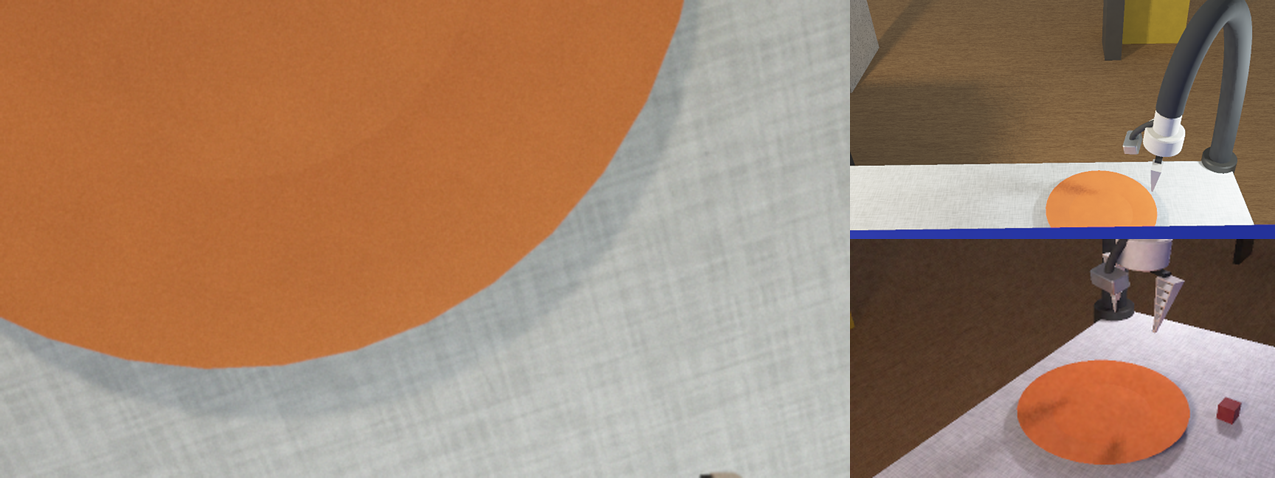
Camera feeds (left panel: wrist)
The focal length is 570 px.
1. What depth would a depth sensor at the camera report for pixel 556,74, in inches? Tell me briefly.
About 6.4 inches from the camera.
2. i need the depth for pixel 283,28
(Unit: inches) Answer in a sentence.
Its depth is about 6.4 inches.
3. Farther one, pixel 648,11 or pixel 701,143? Answer in a sentence.
The more distant is pixel 701,143.
